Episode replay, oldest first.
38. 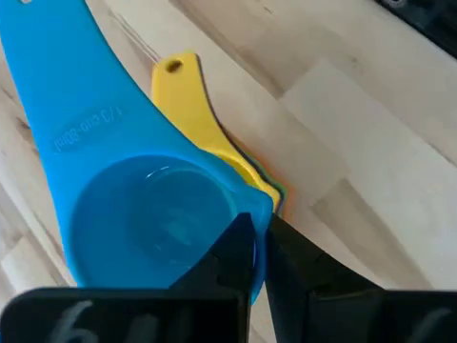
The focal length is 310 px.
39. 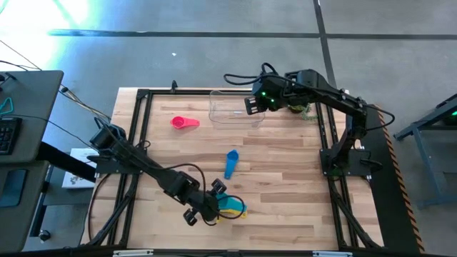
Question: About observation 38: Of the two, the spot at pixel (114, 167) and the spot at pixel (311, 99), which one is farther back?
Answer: The spot at pixel (311, 99)

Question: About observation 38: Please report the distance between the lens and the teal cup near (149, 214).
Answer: 121 millimetres

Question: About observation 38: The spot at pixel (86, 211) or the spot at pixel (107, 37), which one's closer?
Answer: The spot at pixel (86, 211)

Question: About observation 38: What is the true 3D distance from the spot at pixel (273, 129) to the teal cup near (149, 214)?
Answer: 127 millimetres

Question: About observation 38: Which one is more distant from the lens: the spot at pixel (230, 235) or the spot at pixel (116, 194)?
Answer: The spot at pixel (116, 194)

